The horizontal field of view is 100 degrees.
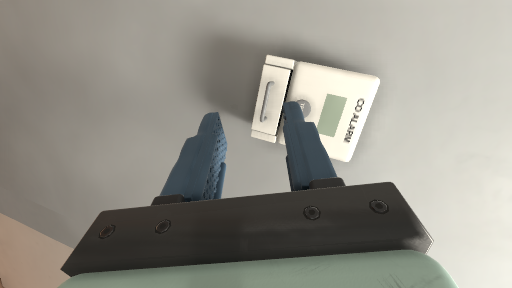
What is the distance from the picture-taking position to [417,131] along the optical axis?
322mm

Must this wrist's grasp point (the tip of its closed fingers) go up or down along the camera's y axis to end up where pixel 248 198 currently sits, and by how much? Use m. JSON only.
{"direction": "down", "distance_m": 0.030}

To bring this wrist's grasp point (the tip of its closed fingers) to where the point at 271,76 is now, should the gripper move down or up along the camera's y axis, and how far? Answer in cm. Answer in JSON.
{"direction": "up", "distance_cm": 7.9}

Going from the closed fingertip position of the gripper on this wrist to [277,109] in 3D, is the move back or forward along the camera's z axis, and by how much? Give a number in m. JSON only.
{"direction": "forward", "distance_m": 0.155}

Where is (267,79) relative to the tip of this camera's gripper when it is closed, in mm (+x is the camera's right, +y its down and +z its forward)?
(18, -76, 148)

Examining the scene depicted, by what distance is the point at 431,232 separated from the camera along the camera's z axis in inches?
14.06

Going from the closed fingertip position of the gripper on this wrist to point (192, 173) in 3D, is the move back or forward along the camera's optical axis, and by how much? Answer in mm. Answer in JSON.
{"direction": "back", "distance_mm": 55}

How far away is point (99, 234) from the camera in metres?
0.065

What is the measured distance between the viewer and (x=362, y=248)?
0.167 feet

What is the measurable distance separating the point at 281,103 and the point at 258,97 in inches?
1.35

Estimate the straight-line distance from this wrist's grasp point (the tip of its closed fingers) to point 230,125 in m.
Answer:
0.259

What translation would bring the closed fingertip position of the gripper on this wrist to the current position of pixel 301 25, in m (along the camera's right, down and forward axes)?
(0.070, -0.164, 0.174)

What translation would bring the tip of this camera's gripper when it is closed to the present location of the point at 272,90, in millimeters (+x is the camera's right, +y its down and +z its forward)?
(25, -61, 150)

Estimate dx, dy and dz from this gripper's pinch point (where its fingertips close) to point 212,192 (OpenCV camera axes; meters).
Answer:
(-0.021, 0.038, -0.041)

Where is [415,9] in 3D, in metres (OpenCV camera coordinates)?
(0.208, -0.175, 0.284)

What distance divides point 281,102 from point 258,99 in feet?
0.110

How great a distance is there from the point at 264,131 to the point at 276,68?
9.0 cm

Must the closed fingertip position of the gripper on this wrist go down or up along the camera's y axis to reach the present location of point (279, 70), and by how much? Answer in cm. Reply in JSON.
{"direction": "up", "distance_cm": 8.5}

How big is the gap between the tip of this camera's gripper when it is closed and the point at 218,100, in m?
0.264

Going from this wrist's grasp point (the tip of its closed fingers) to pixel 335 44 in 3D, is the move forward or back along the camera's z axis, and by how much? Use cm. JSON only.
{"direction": "forward", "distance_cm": 16.8}
